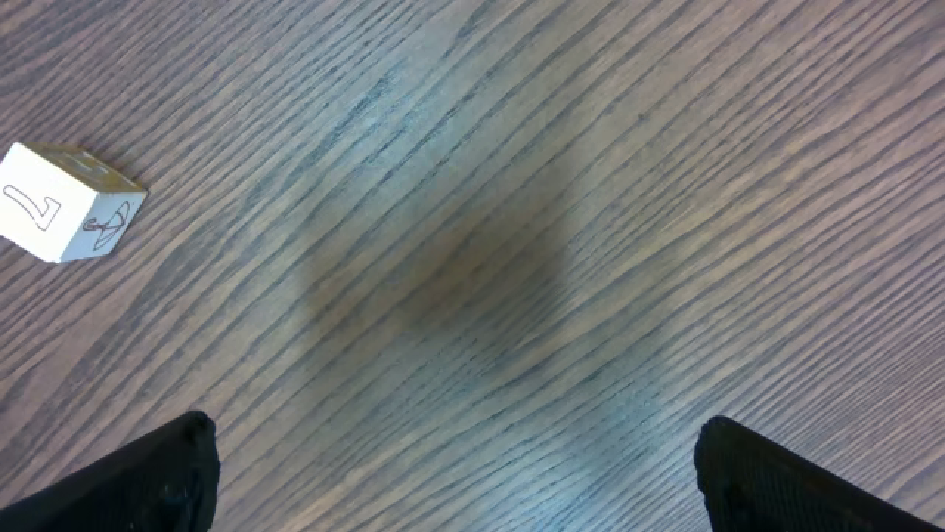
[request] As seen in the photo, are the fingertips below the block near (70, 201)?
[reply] yes
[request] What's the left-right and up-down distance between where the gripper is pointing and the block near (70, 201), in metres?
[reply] 0.134 to the left, 0.024 up
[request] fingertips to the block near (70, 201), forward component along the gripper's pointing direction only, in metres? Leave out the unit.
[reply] 0.081
